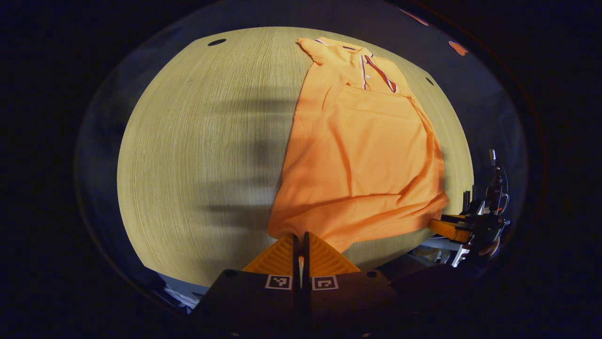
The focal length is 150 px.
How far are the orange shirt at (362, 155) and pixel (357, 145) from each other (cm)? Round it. 2 cm
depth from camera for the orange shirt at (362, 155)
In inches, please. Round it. 9 in
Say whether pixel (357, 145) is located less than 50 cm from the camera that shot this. yep
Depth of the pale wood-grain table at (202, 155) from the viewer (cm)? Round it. 18 cm
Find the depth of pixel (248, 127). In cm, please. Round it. 20 cm
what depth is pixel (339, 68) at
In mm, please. 231 mm
